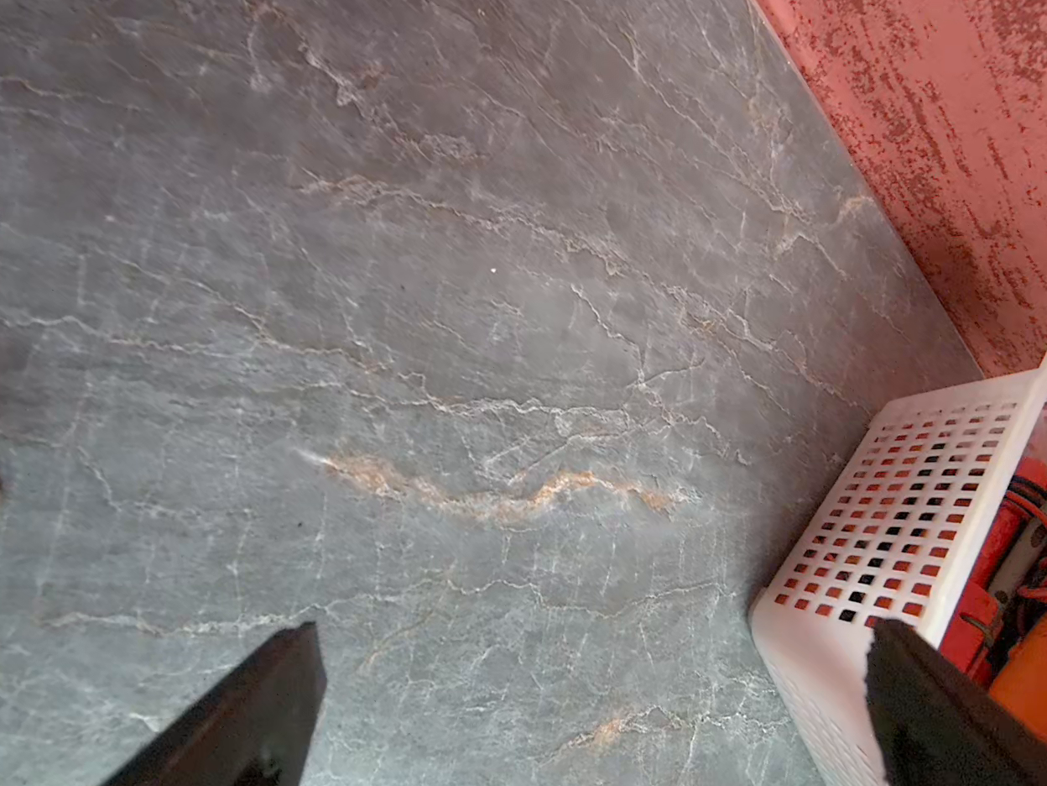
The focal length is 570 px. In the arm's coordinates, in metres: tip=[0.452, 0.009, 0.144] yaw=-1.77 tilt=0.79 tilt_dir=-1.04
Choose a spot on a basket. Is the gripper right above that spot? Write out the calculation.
Basket: at (914, 521)
Going straight down, the gripper lands at: (371, 492)
Gap right in the image: about 0.246 m
Gap up in the image: about -0.035 m
Image right, in the arm's axes = (cos(yaw), sin(yaw)) = (cos(-1.77), sin(-1.77)) = (-0.198, -0.980)
Image up, in the arm's axes = (-sin(yaw), cos(yaw)) = (0.980, -0.198)
Move = gap right * image right + gap up * image up = 0.246 * (-0.198, -0.980) + (-0.035) * (0.980, -0.198) = (-0.083, -0.234) m
Goal = tip + move = (0.452, 0.009) + (-0.083, -0.234) = (0.369, -0.225) m
Length of the move = sqrt((-0.083)^2 + (-0.234)^2) = 0.248 m
Lined up (within 0.02 m)? 0.248 >= 0.02, so no
